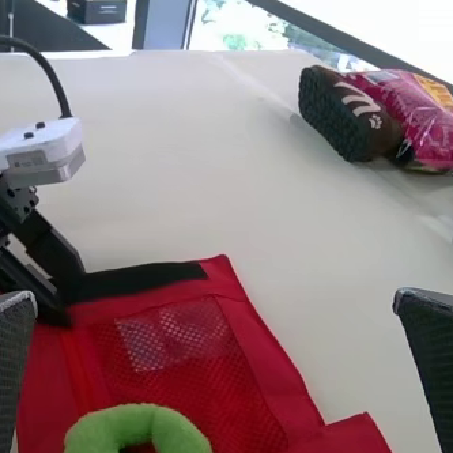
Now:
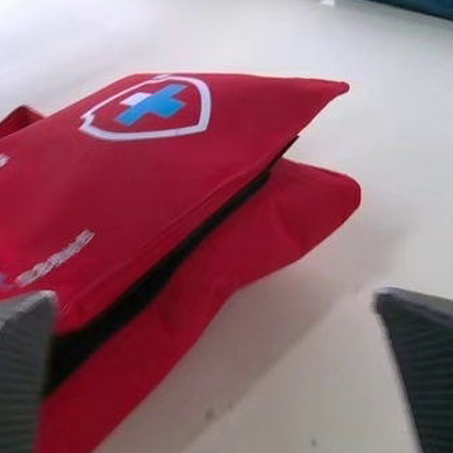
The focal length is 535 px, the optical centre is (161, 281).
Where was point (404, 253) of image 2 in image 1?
out of view
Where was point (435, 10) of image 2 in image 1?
out of view
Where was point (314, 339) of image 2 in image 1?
out of view
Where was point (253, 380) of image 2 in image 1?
out of view
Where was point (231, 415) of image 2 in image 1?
out of view
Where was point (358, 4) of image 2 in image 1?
out of view
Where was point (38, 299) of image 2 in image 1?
on the gripper
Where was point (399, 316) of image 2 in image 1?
on the gripper
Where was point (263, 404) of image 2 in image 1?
out of view
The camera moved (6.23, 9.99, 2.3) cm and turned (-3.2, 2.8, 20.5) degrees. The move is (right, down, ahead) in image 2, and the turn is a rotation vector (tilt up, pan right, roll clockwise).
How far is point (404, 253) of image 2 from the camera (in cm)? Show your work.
Match in image 1: out of view, so can't triangulate
Depth ~ 23.7 cm
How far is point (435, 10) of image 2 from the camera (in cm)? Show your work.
Match in image 1: out of view, so can't triangulate
Depth ~ 43.6 cm
